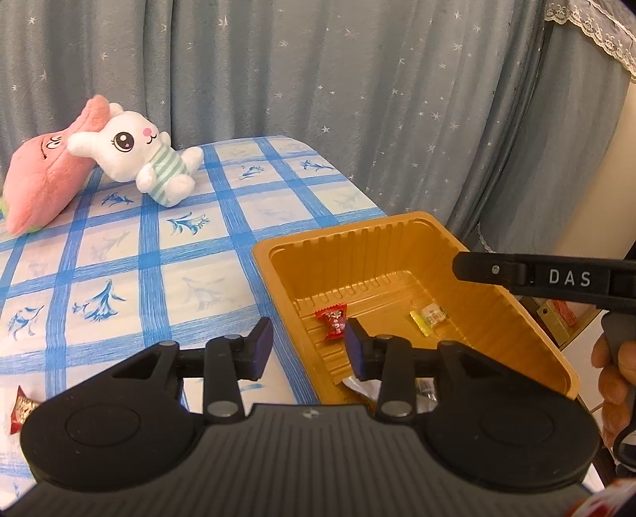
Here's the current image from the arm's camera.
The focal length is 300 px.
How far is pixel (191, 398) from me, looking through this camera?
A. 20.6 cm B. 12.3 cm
A.
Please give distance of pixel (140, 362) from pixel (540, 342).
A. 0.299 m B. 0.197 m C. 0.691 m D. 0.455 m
A.
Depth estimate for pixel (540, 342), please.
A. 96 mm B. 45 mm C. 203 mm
C.
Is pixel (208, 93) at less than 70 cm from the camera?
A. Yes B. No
A.
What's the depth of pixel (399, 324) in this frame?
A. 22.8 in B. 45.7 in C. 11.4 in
C.
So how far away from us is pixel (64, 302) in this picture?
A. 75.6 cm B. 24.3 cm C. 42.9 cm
B.
